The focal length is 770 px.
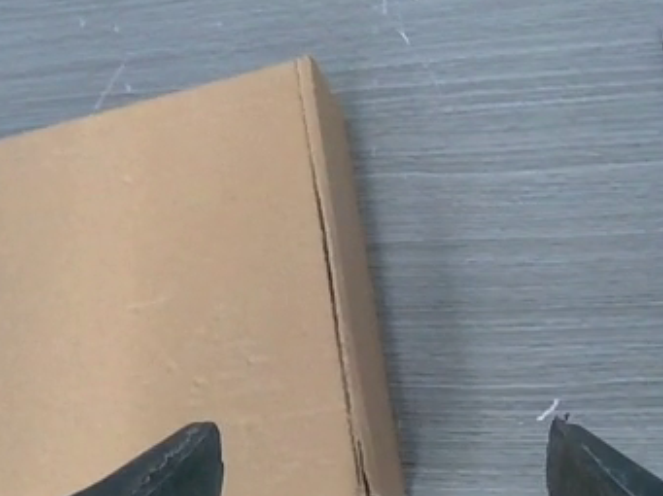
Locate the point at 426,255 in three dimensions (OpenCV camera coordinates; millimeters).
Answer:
(44, 4, 346)

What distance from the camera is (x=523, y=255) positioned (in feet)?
1.10

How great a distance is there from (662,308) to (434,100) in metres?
0.14

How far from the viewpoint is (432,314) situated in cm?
33.8

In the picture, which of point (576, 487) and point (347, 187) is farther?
point (347, 187)

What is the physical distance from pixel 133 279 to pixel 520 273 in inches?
6.43

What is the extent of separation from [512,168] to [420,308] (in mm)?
76

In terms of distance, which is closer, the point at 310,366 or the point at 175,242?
the point at 310,366

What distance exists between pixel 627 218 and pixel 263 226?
0.16m

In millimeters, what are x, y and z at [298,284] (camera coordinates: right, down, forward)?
(-12, 14, 293)

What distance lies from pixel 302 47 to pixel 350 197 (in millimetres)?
95

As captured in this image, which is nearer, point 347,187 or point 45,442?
point 45,442

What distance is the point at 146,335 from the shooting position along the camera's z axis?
0.30 m

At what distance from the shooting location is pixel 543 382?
31.7 cm

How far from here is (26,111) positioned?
0.42m

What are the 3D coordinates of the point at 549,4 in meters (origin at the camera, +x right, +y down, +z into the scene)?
(0.102, -0.113, 0.365)

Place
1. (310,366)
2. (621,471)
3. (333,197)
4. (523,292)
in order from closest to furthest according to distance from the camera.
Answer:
(621,471) < (310,366) < (333,197) < (523,292)

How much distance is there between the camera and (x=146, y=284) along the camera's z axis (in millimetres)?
310

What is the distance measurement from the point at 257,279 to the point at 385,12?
163 mm

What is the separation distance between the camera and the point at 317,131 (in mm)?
309

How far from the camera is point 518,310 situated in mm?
329

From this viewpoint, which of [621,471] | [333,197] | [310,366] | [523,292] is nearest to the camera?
[621,471]

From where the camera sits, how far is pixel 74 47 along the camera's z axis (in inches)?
16.87
